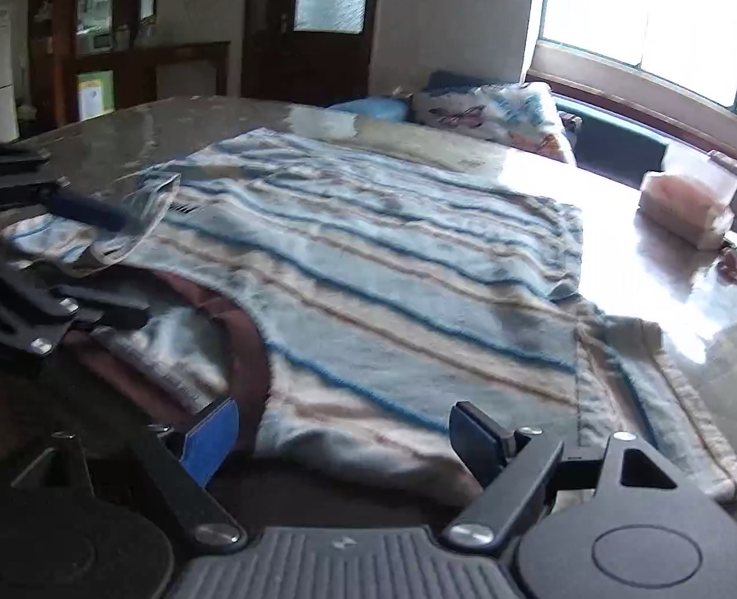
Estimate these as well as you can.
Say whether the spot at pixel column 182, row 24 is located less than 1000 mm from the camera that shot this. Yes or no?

no

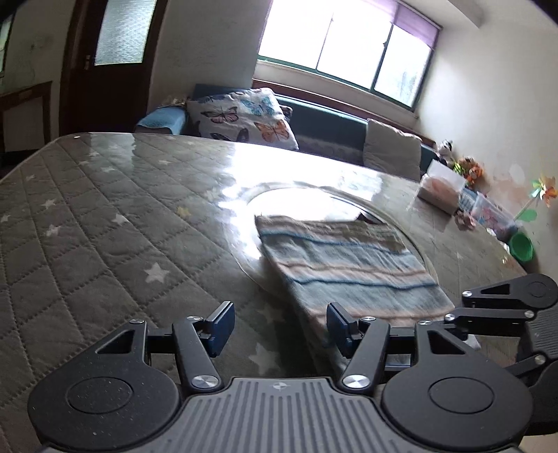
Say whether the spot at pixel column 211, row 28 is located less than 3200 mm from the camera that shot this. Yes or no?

yes

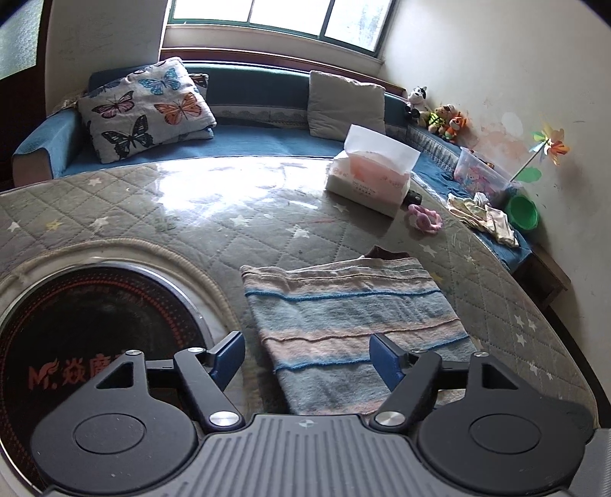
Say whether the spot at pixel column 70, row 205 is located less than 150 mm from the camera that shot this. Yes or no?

no

